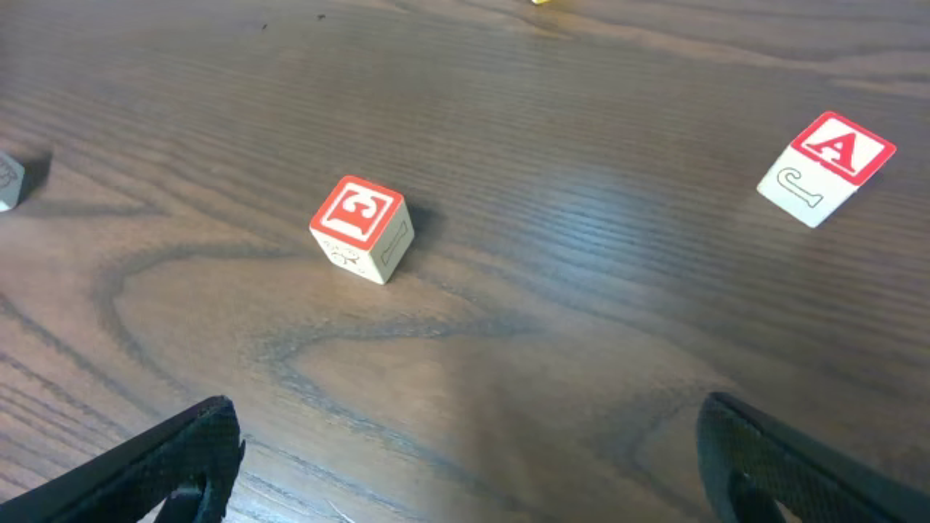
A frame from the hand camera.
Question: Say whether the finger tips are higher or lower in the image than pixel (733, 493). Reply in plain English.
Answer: The finger tips are higher in the image.

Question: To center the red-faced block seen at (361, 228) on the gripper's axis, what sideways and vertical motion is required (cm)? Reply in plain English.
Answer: 4.0 cm left and 0.4 cm up, then it's aligned.

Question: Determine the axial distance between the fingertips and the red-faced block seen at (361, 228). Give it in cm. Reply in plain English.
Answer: Close to 10.4 cm.

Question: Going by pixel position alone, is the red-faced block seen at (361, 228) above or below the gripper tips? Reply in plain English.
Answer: The red-faced block seen at (361, 228) appears above the gripper tips in the photo.

